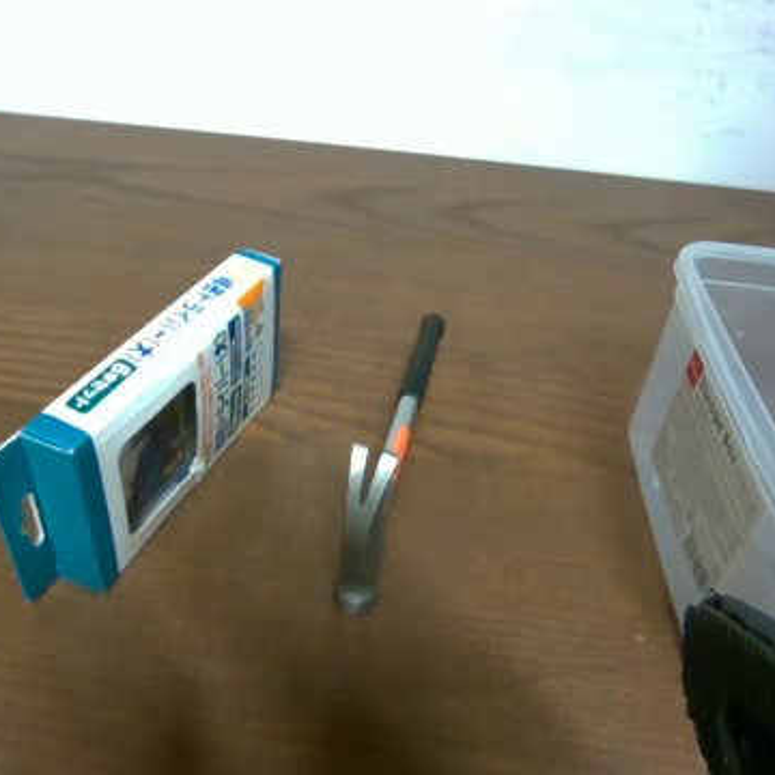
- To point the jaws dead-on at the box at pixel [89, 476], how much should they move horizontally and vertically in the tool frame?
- Go 7.9 cm to the left and 5.2 cm down.
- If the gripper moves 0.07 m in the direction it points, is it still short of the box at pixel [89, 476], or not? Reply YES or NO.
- YES
